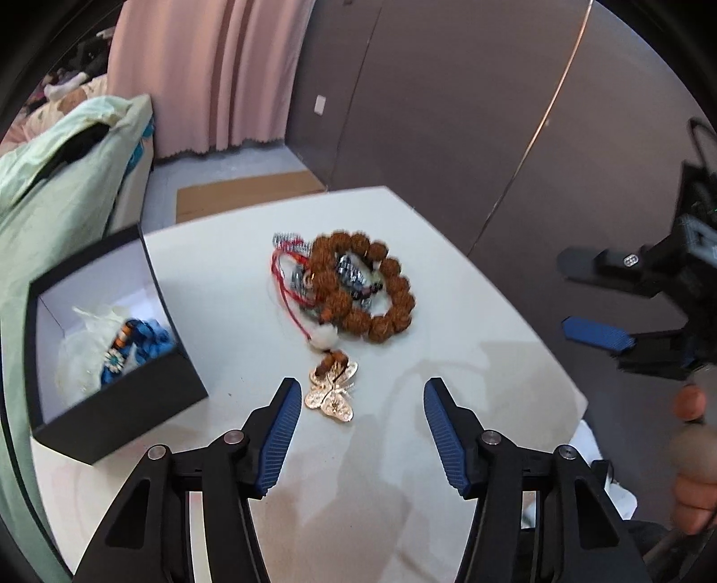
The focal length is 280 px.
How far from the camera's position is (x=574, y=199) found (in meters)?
0.389

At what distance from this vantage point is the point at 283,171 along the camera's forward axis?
1.232 m

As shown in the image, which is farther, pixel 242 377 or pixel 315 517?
pixel 242 377

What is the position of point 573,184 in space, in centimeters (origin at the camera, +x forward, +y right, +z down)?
(37.7, 41.8, -24.9)

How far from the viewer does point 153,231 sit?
0.791 metres

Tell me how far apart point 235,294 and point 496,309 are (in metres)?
0.233

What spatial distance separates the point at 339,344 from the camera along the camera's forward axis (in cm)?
18.9

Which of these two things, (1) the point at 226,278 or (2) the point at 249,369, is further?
(1) the point at 226,278

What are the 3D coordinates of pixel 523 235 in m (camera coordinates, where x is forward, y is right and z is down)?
(0.519, 0.360, -0.168)

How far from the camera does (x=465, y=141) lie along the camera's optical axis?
1.816 feet

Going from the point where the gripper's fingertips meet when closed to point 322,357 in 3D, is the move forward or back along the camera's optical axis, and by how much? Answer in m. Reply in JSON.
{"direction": "forward", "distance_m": 0.049}

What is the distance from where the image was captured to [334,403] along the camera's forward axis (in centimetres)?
15.8

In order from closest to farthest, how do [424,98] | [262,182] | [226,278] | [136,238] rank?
1. [136,238]
2. [226,278]
3. [424,98]
4. [262,182]

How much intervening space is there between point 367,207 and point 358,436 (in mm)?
250

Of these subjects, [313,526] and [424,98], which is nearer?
[313,526]

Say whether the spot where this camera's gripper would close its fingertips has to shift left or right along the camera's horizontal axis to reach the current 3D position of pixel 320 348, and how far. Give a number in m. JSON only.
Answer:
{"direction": "left", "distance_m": 0.026}

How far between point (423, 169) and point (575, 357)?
0.629m

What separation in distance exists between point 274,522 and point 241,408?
0.069m

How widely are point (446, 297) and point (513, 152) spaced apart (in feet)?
1.571

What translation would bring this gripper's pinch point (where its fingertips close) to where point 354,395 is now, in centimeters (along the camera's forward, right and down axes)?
(3.8, -0.4, 1.8)

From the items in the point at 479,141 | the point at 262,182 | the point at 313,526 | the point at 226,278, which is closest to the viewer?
the point at 313,526

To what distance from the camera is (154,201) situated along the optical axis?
0.898m

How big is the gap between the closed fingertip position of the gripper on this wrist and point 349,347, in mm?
60

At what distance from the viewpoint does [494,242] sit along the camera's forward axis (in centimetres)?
58.9

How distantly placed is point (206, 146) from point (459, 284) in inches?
61.40

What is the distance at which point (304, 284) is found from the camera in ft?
0.674

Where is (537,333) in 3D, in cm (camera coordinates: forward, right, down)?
(54.8, 41.2, 5.2)
